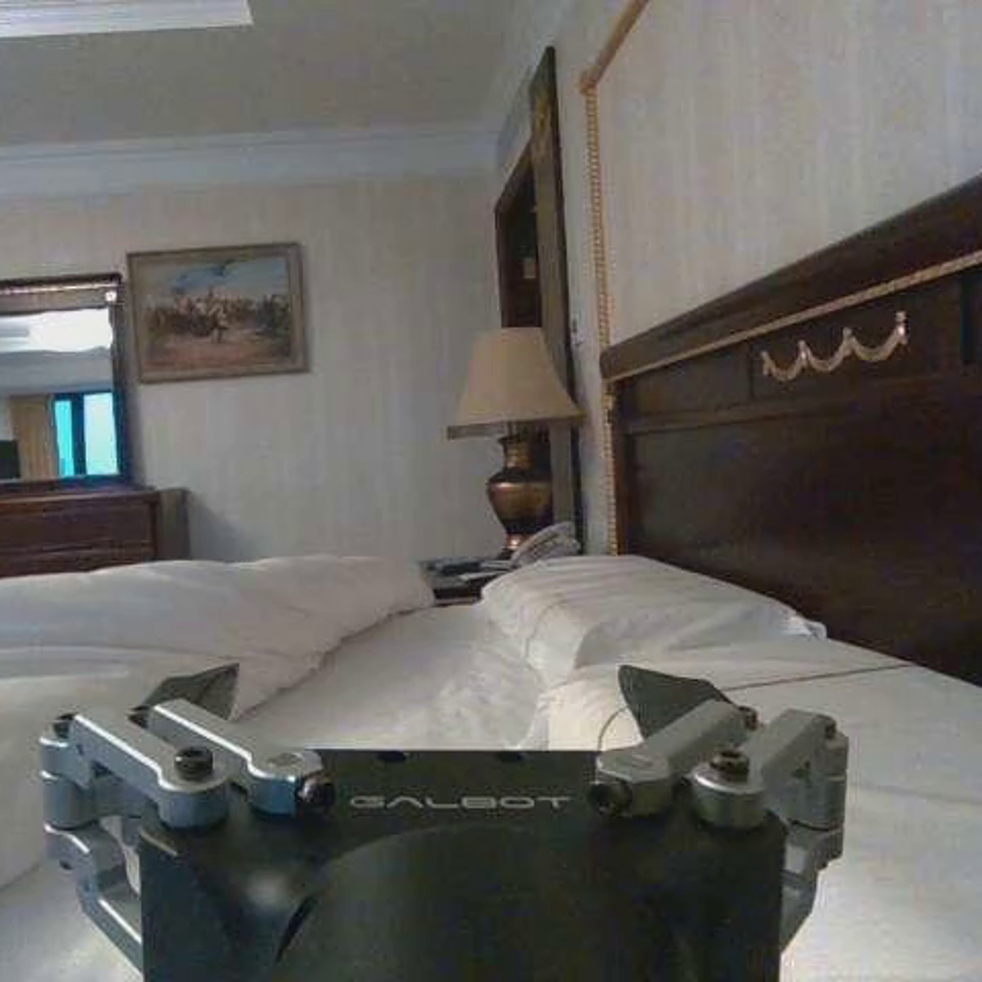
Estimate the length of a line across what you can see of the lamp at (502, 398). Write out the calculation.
True size: about 54.8 cm
Endpoints: (475, 344), (552, 500)
Size in pixels = sqrt((552 - 475)^2 + (500 - 344)^2) = 174 px
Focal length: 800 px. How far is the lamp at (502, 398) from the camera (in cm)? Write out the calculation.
Depth = focal length * true size / size in pixels = 800 * 54.8 / 174 = 252.0 cm
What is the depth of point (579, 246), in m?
2.44
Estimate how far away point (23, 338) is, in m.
3.67
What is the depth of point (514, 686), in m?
1.25
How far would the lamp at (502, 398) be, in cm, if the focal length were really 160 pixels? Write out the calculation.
Depth = focal length * true size / size in pixels = 160 * 54.8 / 174 = 50.4 cm
